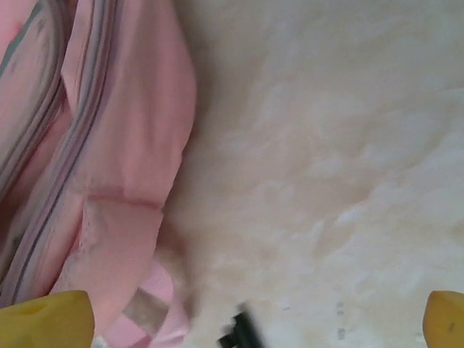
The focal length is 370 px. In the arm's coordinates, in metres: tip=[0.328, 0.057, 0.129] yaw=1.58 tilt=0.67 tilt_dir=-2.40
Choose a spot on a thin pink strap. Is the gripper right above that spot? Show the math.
Thin pink strap: at (131, 345)
Spot straight below the gripper: (361, 241)
Gap right in the picture ≈ -0.129 m
Gap up in the picture ≈ -0.067 m
Picture right, in the arm's axes = (cos(yaw), sin(yaw)) = (cos(1.58), sin(1.58)) = (-0.009, 1.000)
Picture up, in the arm's axes = (-sin(yaw), cos(yaw)) = (-1.000, -0.009)
Move = gap right * picture right + gap up * picture up = -0.129 * (-0.009, 1.000) + (-0.067) * (-1.000, -0.009) = (0.068, -0.128) m
New position = tip + move = (0.328, 0.057) + (0.068, -0.128) = (0.396, -0.071) m
Distance to move = sqrt(0.068^2 + (-0.128)^2) = 0.145 m
Lined up (within 0.02 m)? 0.145 >= 0.02, so no
